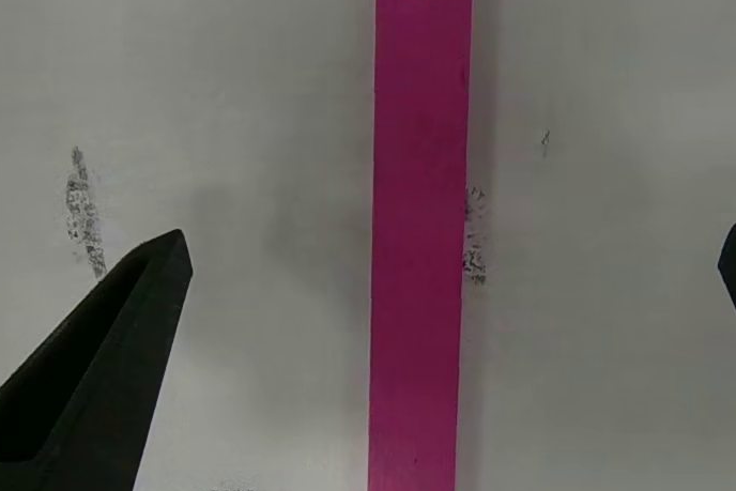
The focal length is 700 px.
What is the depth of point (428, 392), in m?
0.14
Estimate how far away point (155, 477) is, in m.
0.15
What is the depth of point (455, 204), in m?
0.13
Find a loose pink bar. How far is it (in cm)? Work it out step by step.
Position in the image: (416, 242)
Endpoints: (372, 247), (465, 250)
Apparent size = √((465 − 372)² + (250 − 247)²) = 93 px
Actual size ≈ 1.8 cm
Depth = focal length × actual size ÷ apparent size = 700 × 1.8 ÷ 93 = 13.5 cm
